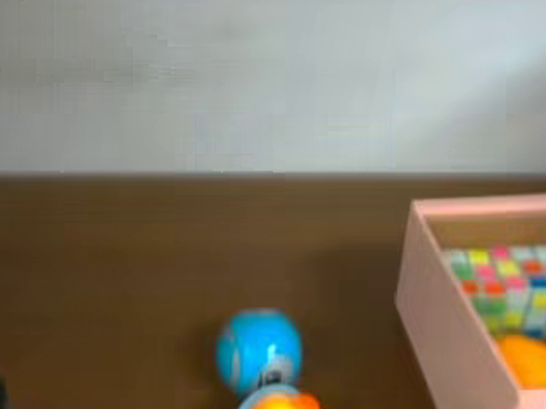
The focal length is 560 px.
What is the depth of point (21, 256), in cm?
54.6
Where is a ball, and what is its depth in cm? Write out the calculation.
Pixel: (260, 339)
Endpoints: (217, 359), (299, 340)
Apparent span = √((299 − 217)² + (359 − 340)²) = 84 px
Real span ≈ 5.8 cm
Distance from the camera = focal length × real span ÷ apparent span = 560 × 5.8 ÷ 84 = 38.7 cm
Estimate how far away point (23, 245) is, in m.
0.56
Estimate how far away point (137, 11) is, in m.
0.59
